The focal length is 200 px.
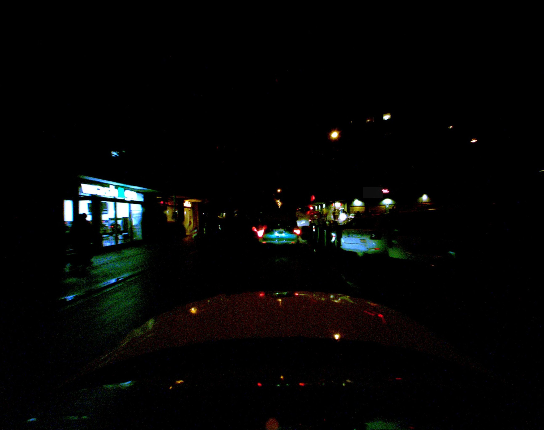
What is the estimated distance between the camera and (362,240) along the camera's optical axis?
6354mm

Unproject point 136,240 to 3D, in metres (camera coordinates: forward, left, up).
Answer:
(11.36, 7.78, -1.48)

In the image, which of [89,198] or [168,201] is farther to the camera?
[168,201]

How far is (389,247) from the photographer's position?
4320mm

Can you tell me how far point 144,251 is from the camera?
9.21m

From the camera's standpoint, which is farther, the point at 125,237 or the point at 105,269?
the point at 125,237

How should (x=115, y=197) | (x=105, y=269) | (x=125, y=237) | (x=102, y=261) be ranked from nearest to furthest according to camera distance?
(x=105, y=269), (x=102, y=261), (x=115, y=197), (x=125, y=237)

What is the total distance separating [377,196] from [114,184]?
30940 mm

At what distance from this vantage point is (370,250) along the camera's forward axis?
6120 millimetres

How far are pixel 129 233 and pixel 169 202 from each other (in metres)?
4.23

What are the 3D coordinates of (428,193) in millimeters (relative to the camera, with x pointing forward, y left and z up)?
(27817, -20924, 2736)

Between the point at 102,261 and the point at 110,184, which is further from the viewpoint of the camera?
the point at 110,184

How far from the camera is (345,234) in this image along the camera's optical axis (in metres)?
7.37

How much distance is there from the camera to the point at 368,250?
20.2 ft

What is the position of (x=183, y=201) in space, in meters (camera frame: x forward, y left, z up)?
(16.61, 7.49, 1.01)

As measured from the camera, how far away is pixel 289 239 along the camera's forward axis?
8.76m

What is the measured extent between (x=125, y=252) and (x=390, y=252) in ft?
33.0

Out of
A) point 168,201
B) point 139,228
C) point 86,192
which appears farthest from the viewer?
point 168,201

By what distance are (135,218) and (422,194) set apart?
2899cm

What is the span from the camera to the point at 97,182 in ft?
27.5

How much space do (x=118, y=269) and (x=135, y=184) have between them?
518 centimetres

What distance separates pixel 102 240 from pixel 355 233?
830cm

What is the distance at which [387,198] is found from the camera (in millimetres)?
31578
